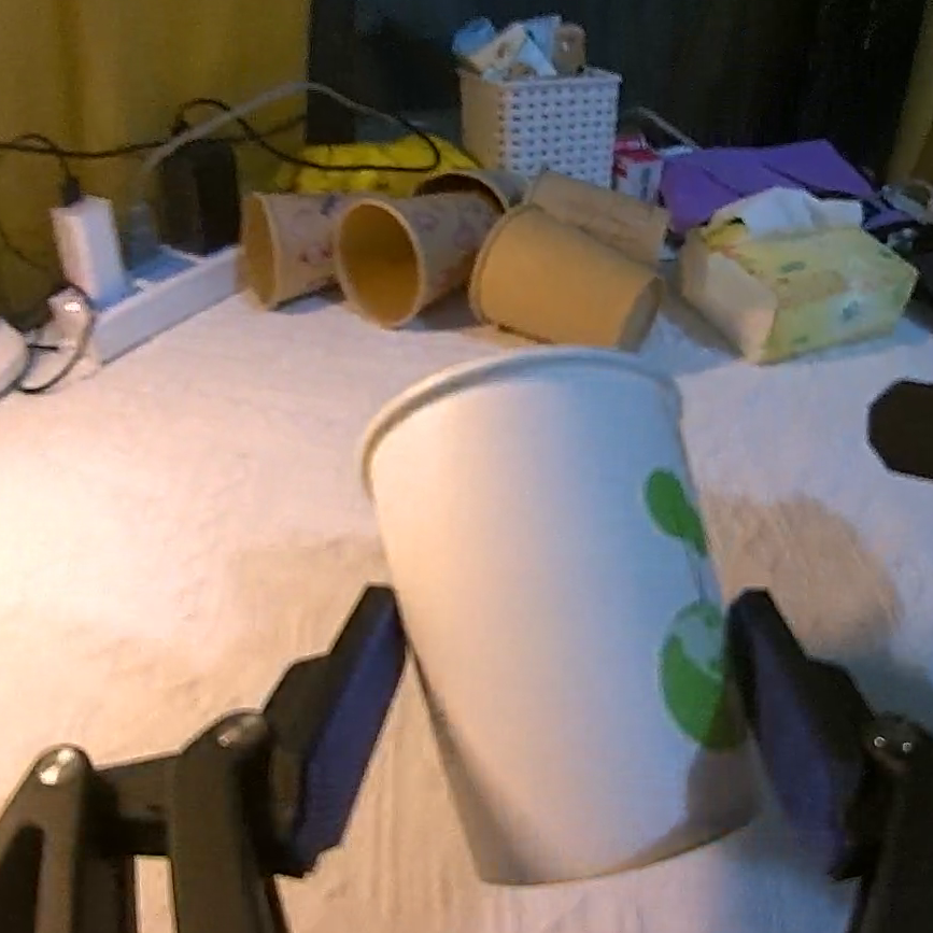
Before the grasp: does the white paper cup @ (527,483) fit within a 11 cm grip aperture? Yes.
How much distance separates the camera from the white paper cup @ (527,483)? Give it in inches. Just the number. 4.0
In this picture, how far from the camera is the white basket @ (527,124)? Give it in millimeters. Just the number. 425
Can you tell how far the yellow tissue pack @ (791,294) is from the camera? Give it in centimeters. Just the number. 32.0
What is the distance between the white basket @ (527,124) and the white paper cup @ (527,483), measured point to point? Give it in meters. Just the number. 0.397
